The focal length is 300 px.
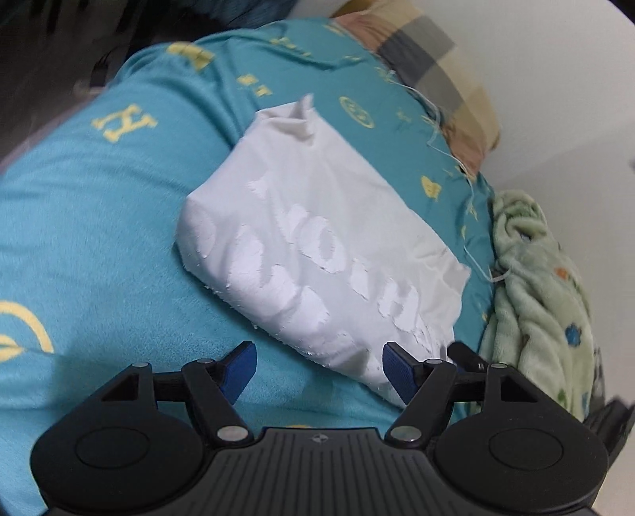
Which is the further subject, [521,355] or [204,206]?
[521,355]

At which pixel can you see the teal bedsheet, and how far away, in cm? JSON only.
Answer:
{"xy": [99, 237], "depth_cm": 14.6}

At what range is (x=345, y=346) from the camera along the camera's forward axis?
0.184m

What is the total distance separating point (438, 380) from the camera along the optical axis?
0.283ft

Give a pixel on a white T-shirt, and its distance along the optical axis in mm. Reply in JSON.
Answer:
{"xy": [317, 246], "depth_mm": 188}

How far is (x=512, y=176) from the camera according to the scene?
122.5 cm

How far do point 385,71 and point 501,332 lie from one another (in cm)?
73.7

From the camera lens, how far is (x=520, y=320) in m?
0.475

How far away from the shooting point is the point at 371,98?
20.41 inches

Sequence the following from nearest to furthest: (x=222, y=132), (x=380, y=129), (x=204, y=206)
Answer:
(x=204, y=206)
(x=222, y=132)
(x=380, y=129)

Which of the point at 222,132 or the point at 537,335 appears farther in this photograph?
the point at 537,335

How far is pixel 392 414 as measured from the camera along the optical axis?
0.800 ft

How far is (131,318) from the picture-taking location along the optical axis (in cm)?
14.6

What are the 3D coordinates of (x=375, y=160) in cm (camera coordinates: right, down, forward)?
(8.3, -17.6, 41.8)

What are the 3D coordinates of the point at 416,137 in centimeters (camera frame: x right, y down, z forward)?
(22.3, -32.4, 60.8)

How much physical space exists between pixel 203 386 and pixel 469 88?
3.869 ft

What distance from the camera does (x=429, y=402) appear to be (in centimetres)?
7.4

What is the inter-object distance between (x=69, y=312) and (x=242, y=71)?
31.7 cm

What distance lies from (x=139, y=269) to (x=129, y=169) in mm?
78
